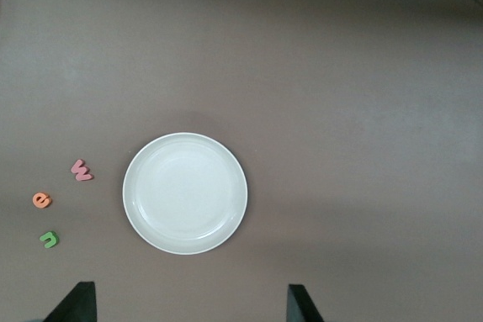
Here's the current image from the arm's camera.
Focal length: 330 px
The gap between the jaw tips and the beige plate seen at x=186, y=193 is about 37.6 cm.
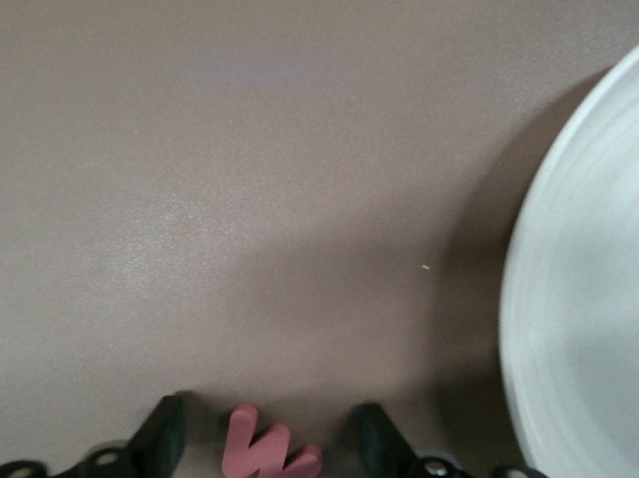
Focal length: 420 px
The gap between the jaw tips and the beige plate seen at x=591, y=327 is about 11.4 cm.
